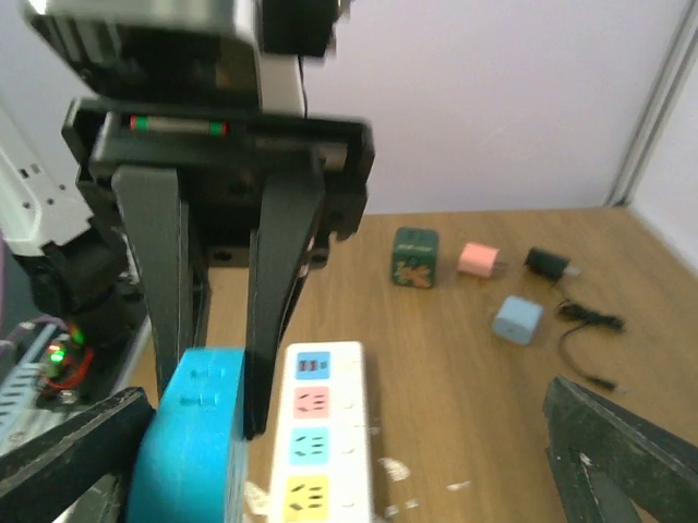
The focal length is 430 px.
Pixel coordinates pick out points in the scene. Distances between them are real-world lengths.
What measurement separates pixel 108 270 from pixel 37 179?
10.7 cm

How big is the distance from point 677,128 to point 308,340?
61.4cm

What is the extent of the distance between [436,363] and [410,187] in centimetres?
35.5

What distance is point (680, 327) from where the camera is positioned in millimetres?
491

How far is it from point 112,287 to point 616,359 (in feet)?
1.813

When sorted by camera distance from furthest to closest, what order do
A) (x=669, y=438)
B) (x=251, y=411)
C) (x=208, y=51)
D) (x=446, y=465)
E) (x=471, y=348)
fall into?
(x=471, y=348) > (x=446, y=465) > (x=251, y=411) > (x=208, y=51) > (x=669, y=438)

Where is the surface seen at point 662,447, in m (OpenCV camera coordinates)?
(0.046, 0.027, 0.063)

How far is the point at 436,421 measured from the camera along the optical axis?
0.407 metres

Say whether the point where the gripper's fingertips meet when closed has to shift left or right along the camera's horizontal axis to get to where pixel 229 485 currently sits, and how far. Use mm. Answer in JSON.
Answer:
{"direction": "left", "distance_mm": 25}

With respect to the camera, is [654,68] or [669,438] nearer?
[669,438]

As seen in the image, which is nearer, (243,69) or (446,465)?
(243,69)

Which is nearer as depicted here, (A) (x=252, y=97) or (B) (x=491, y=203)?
(A) (x=252, y=97)

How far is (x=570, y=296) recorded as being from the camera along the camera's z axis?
0.536 metres

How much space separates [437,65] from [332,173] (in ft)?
1.725

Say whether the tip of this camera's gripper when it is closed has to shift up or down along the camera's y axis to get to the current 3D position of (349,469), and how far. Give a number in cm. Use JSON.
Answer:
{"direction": "down", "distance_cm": 13.3}

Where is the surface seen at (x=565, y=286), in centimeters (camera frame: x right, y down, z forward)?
(27.9, 3.0, 55.1)

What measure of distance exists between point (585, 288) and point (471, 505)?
0.332 metres

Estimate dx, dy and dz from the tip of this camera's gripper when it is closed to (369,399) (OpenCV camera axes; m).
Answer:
(0.018, 0.104, 0.332)

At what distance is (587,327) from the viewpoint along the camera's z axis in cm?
49.5

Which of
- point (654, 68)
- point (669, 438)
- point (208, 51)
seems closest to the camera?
point (669, 438)

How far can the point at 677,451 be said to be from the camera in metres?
0.062

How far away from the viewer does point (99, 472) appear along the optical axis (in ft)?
0.250

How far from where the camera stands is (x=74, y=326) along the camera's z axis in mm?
449

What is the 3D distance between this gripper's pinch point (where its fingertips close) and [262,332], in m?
0.043

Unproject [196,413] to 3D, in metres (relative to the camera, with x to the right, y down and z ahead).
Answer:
(-0.033, 0.032, 0.090)

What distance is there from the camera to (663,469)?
0.061 meters

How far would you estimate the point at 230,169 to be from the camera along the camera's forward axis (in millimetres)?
134
